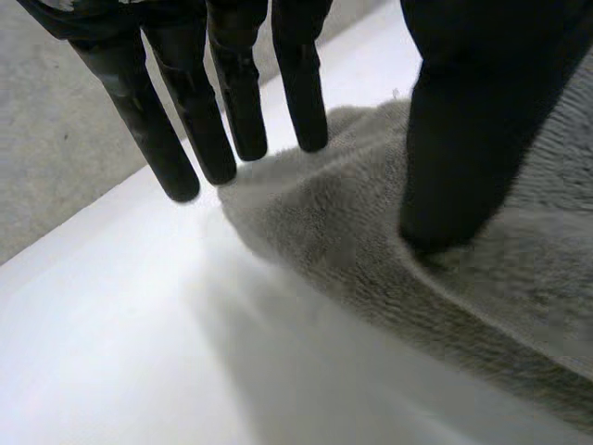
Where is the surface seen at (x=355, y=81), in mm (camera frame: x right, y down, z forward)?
(83, -207, 518)

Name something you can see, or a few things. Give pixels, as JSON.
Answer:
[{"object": "towel", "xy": [371, 259]}]

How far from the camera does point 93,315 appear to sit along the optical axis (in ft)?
1.012

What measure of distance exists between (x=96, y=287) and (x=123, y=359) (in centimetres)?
12.8

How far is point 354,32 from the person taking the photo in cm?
70.5

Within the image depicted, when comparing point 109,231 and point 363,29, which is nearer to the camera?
point 109,231

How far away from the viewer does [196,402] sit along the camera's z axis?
18.9 cm

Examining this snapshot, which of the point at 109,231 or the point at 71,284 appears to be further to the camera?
the point at 109,231

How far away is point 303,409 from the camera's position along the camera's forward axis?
160 millimetres

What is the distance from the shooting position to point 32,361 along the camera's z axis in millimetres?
296

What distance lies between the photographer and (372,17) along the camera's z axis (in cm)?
73.7

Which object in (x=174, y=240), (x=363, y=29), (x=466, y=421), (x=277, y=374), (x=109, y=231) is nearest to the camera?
(x=466, y=421)

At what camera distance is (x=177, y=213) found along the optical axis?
0.399 meters

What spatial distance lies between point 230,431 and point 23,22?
0.588m

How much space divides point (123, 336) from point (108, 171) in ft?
1.334

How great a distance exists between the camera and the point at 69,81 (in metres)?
0.526

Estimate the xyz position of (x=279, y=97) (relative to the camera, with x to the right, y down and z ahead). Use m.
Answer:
(-0.029, -0.204, 0.580)

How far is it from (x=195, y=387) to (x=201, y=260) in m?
0.117
